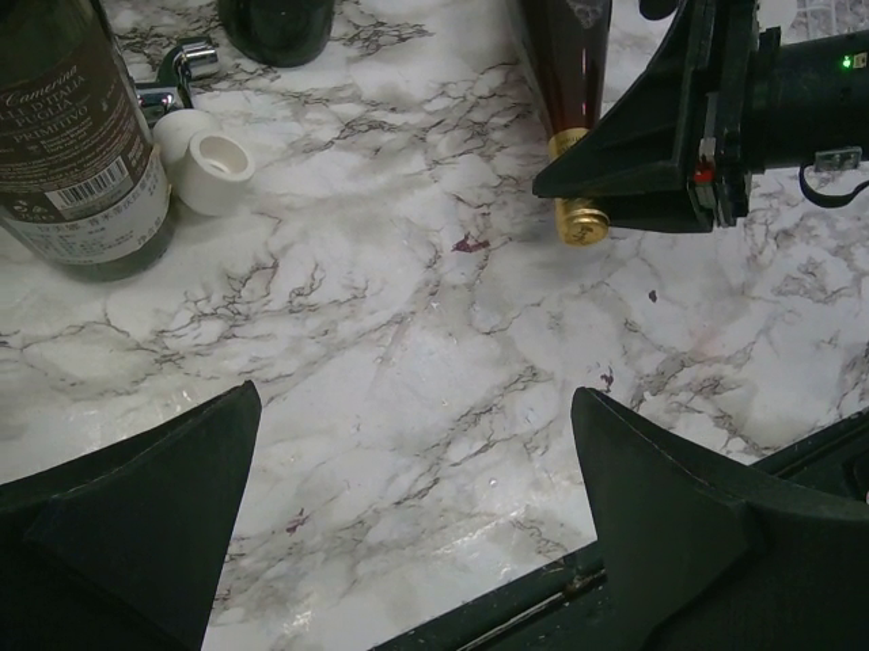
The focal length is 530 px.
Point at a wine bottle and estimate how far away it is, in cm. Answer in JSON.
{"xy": [279, 33], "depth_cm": 32.2}
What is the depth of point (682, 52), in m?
0.26
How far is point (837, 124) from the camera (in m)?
0.23
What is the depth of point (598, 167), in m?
0.28
